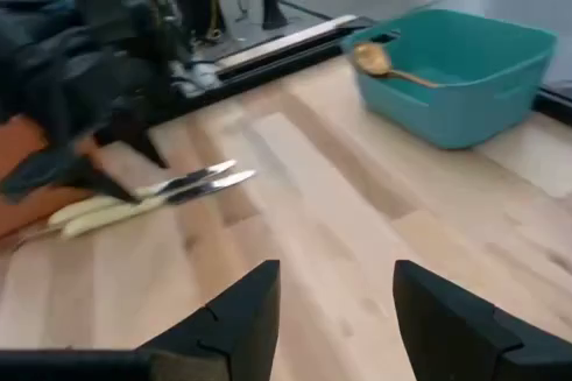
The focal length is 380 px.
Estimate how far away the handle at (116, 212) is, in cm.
39.8
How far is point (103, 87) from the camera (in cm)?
30.0
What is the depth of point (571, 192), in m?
0.322
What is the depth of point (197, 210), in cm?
40.5
